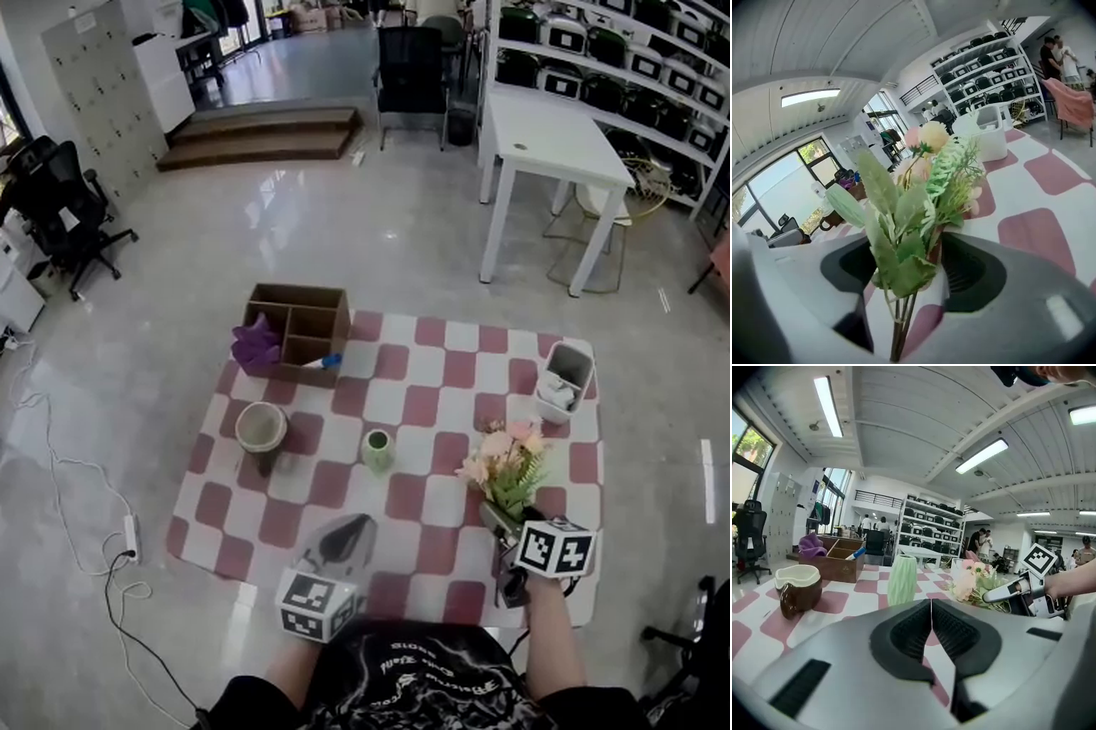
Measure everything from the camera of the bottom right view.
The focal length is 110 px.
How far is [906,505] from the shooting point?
2882 mm

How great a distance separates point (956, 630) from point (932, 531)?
297.1 cm

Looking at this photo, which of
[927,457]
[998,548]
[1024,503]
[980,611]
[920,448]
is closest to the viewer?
[980,611]

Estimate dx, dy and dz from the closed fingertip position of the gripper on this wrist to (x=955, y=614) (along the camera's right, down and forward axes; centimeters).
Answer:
(0.5, -0.3, -4.0)

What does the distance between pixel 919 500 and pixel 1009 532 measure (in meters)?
4.636

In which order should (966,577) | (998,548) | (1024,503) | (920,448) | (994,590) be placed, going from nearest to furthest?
(994,590)
(966,577)
(920,448)
(1024,503)
(998,548)

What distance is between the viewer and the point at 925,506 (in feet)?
9.224

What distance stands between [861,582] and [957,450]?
2.444 m

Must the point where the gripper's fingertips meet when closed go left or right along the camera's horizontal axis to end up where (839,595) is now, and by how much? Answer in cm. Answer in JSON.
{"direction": "left", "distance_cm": 20.8}

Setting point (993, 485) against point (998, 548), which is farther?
point (998, 548)

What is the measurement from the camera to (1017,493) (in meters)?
2.102

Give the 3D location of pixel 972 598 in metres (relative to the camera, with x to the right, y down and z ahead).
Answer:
(0.156, 0.139, 0.248)

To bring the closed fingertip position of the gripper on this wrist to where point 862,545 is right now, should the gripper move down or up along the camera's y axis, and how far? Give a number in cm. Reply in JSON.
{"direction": "up", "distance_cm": 6.2}

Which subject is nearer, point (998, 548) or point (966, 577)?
point (966, 577)

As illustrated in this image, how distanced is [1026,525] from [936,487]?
4.689 metres

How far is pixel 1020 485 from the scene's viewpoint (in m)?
1.713

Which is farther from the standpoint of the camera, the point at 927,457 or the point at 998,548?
the point at 998,548

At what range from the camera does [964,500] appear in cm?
348.1

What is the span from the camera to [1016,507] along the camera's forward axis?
2.814 m

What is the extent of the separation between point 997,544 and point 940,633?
19.597 feet

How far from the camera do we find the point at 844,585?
28.1cm

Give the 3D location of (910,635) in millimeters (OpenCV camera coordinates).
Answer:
(-5, 65, 68)

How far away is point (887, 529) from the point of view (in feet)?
10.238

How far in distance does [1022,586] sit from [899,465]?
3.519 m

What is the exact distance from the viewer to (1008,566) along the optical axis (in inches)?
150.02

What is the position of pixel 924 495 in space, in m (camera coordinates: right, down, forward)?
(0.382, -2.154, 4.138)

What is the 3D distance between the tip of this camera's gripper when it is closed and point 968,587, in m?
0.190
